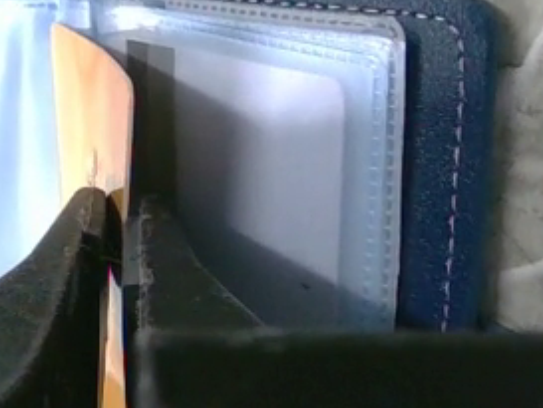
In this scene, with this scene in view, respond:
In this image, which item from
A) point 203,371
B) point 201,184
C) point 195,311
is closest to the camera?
point 203,371

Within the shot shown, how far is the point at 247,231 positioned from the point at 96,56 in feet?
0.135

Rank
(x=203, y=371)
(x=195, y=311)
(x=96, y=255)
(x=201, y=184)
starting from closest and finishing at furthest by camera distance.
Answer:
(x=203, y=371) < (x=195, y=311) < (x=96, y=255) < (x=201, y=184)

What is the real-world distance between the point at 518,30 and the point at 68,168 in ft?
0.308

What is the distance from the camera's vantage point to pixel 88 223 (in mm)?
126

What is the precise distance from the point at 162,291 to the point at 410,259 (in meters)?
0.039

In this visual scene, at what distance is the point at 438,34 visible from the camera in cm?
11.0

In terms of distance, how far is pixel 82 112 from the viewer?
158 millimetres

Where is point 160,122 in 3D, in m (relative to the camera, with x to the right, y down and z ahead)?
(-0.020, -0.015, 0.152)

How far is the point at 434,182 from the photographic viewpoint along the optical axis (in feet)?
0.378

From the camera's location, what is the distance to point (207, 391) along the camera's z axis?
1.33 inches

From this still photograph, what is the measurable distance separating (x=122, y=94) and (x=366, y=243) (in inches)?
1.95

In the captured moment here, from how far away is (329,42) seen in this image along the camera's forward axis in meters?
0.123

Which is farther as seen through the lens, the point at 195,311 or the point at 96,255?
the point at 96,255

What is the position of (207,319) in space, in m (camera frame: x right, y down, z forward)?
(-0.007, 0.012, 0.090)

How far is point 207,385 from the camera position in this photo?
0.034m

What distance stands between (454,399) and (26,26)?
0.149 meters

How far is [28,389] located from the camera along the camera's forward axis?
67 millimetres

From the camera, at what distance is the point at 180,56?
14.5 centimetres

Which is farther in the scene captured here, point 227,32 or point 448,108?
point 227,32

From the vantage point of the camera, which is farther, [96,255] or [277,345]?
[96,255]

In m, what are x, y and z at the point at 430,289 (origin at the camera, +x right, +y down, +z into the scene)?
(0.021, 0.011, 0.120)
